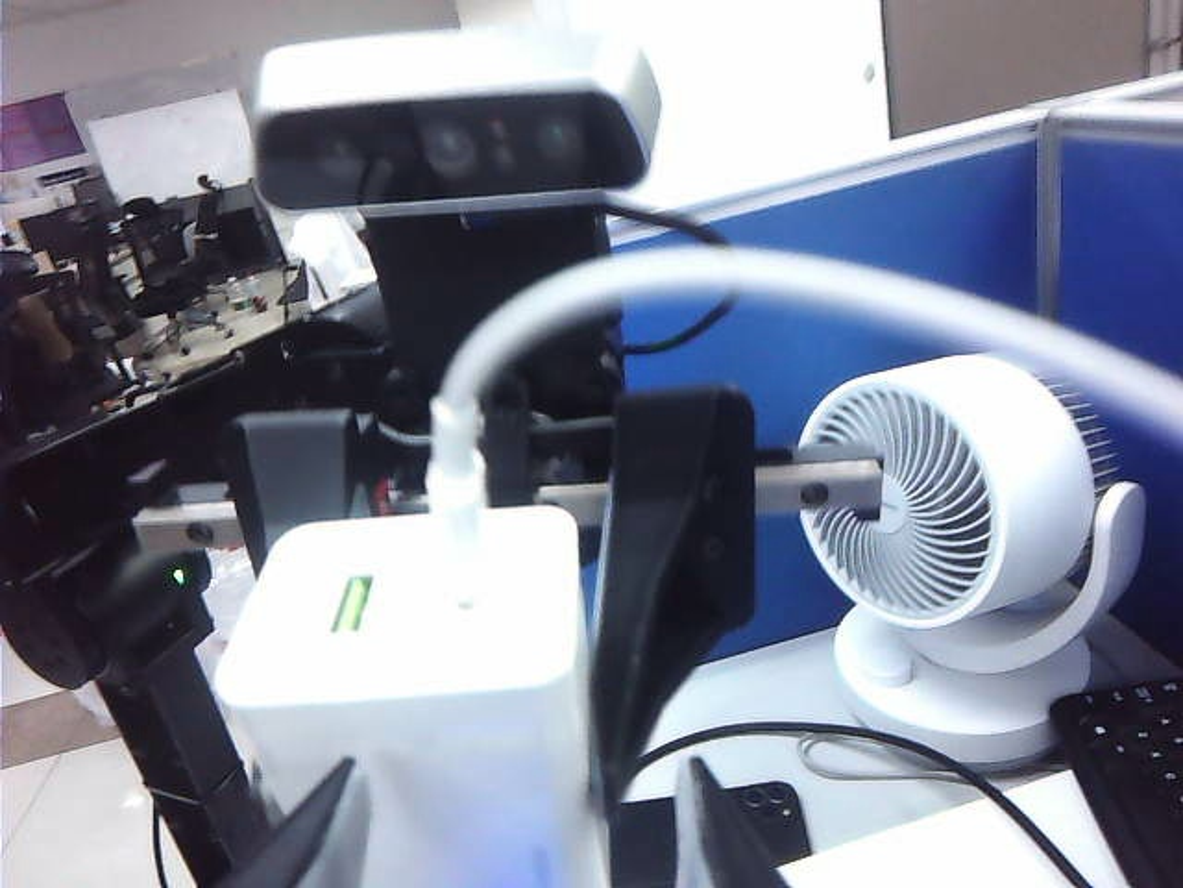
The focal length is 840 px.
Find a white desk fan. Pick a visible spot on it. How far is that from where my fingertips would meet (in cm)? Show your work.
Where the fingertips would meet: at (523, 768), depth ~ 9.6 cm
White desk fan: at (958, 646), depth ~ 67.2 cm
Forward = object depth - fingertip depth = 67.2 - 9.6 = 57.6 cm
Right of the fingertips ~ 29.2 cm
Down from the fingertips ~ 12.6 cm
Total distance = sqrt(forward**2 + right**2 + down**2) = sqrt(57.6**2 + 29.2**2 + 12.6**2) = 65.8 cm
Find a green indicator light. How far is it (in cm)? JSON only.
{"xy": [355, 596], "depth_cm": 11.3}
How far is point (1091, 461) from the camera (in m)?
0.60
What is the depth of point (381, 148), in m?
0.15
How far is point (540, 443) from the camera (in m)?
0.19
